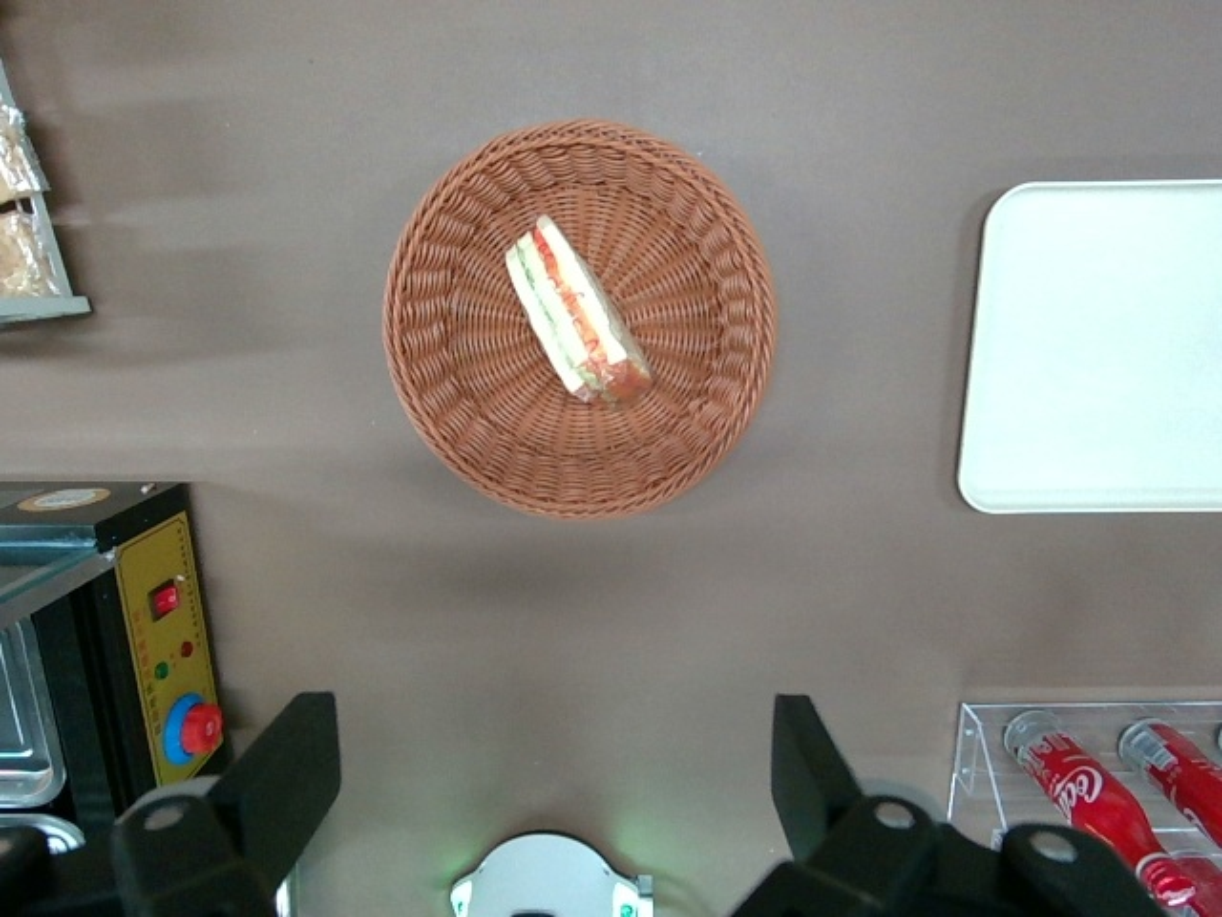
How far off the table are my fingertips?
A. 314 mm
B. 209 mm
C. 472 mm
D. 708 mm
C
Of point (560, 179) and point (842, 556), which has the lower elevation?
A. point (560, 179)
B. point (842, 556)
B
